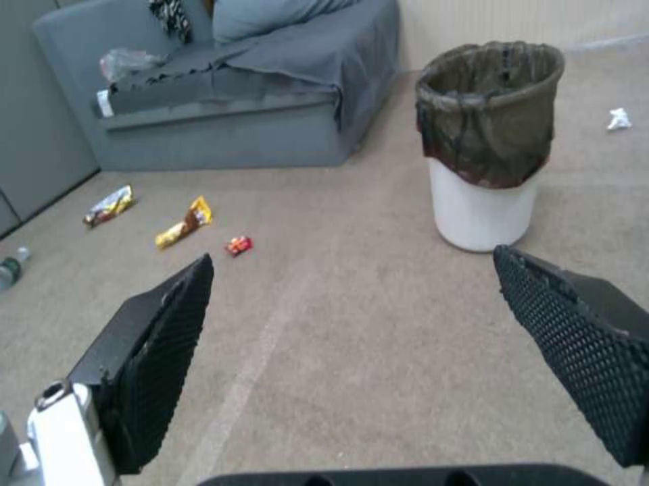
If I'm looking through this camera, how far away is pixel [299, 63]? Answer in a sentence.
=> From the lens, pixel [299, 63] is about 950 millimetres away.
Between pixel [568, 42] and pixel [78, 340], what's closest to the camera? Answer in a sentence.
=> Pixel [568, 42] and pixel [78, 340] differ in depth, and the closer of them is pixel [78, 340].
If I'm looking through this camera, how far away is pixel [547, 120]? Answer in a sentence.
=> Relative to the camera, pixel [547, 120] sits at a depth of 561 millimetres.
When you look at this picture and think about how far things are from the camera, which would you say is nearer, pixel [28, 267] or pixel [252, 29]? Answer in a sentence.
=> Looking at pixel [28, 267] and pixel [252, 29], the camera sits closer to pixel [28, 267].
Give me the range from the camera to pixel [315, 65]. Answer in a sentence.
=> The estimated depth of pixel [315, 65] from the camera is 932 millimetres.
